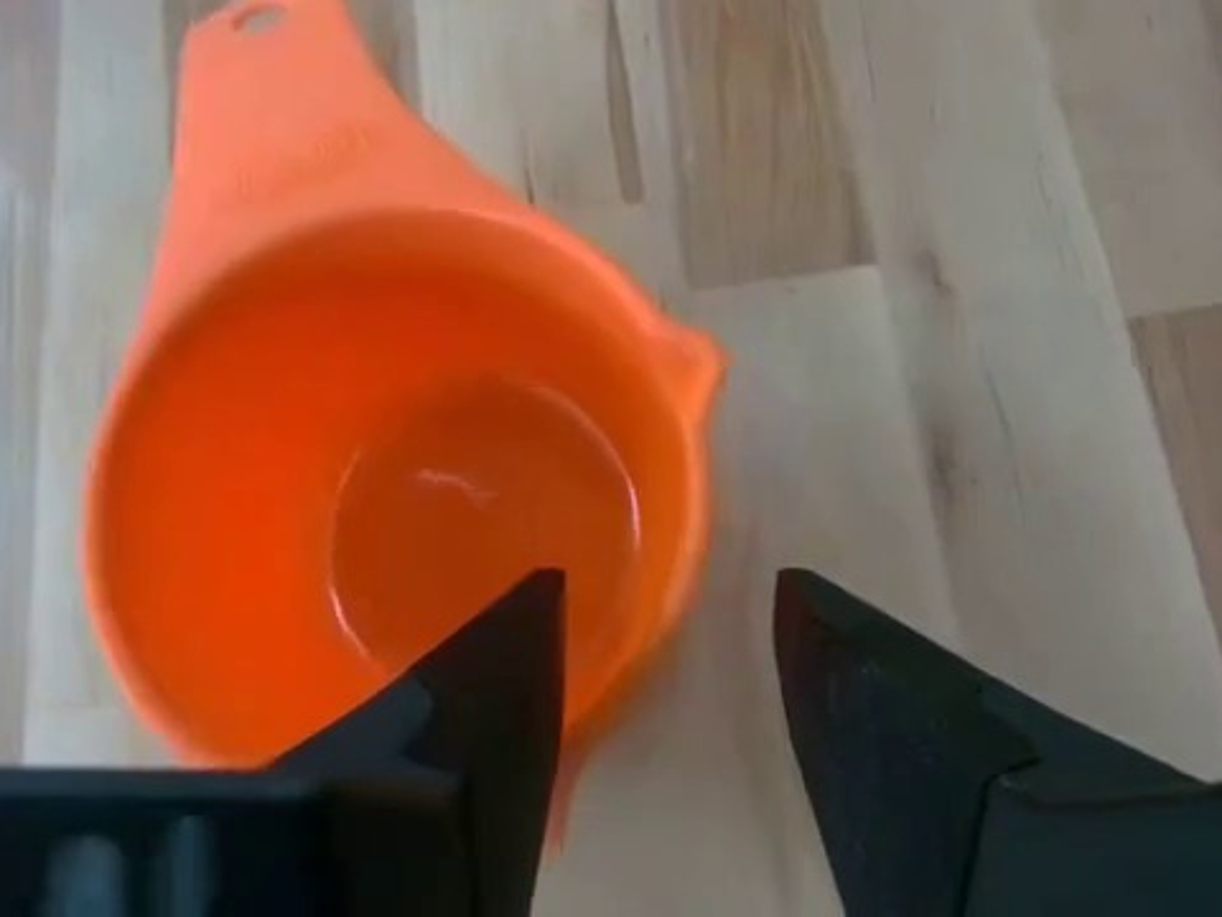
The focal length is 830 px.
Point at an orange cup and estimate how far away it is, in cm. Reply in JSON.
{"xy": [406, 424], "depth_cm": 15.9}
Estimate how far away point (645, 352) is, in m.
0.110
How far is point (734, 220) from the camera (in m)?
0.170
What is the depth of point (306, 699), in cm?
12.1
